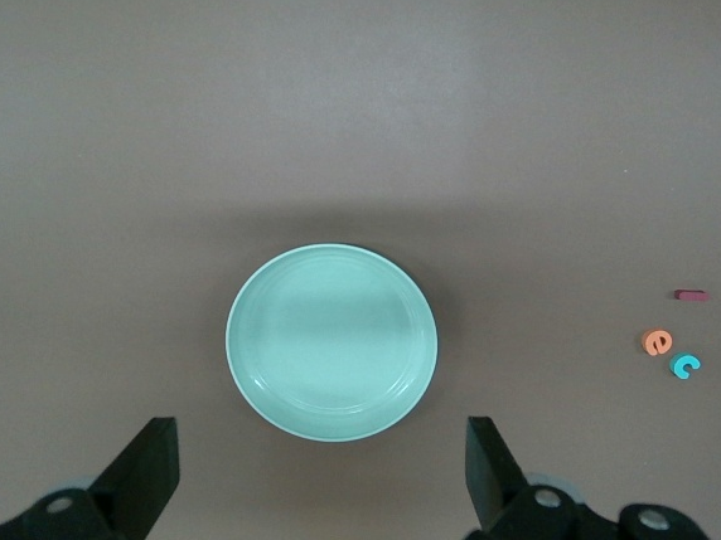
The green plate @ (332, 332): nearer than 60 cm to the end effector's fingertips? (yes/no) yes
